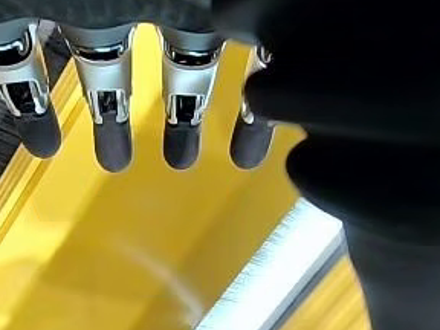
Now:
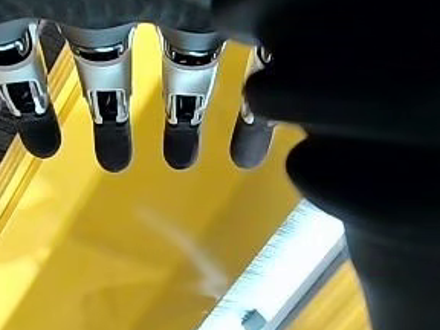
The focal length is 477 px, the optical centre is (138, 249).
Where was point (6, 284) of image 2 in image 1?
out of view
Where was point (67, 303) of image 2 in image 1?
out of view
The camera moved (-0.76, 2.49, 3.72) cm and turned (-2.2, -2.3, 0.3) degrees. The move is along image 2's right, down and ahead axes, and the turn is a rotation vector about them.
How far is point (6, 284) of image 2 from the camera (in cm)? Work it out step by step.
Match in image 1: out of view, so can't triangulate
Depth ≈ 56.5 cm
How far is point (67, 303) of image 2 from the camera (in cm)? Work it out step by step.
Match in image 1: out of view, so can't triangulate
Depth ≈ 63.7 cm
